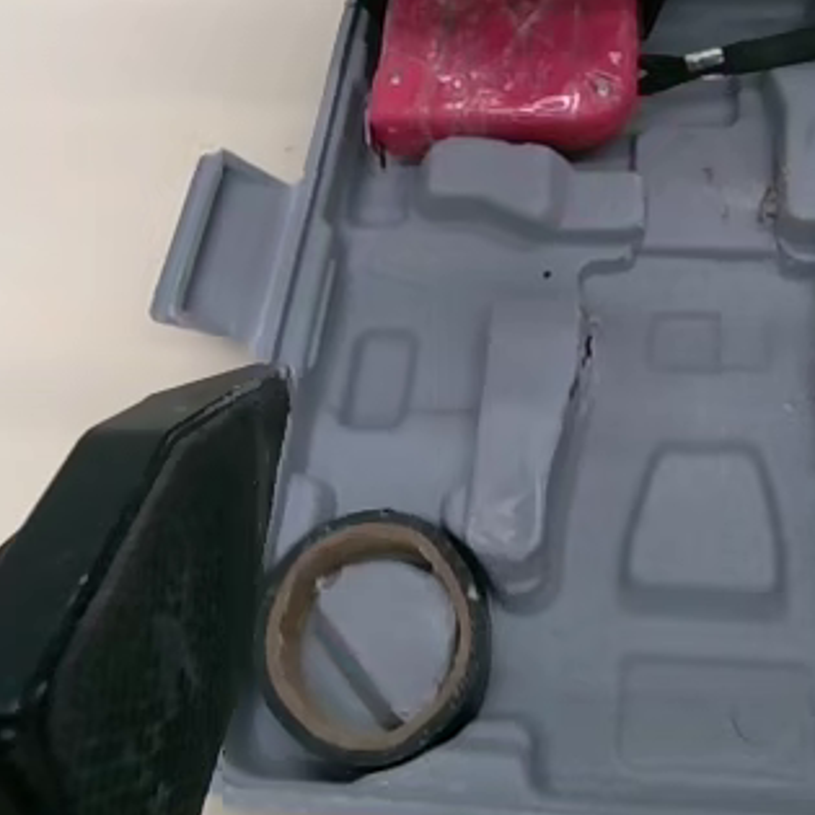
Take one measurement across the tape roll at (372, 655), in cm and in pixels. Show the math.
Actual size ≈ 4.2 cm
Endpoints: (372, 510), (372, 769)
Size in pixels = 769 - 510 = 259 px
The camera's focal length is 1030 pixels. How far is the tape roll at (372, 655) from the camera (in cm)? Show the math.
Depth = focal length × actual size / size in pixels = 1030 × 4.2 / 259 = 16.7 cm
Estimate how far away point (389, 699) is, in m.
0.167
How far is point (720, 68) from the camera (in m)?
0.232
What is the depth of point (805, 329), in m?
0.203
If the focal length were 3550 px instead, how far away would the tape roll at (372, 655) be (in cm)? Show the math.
Depth = focal length × actual size / size in pixels = 3550 × 4.2 / 259 = 57.6 cm
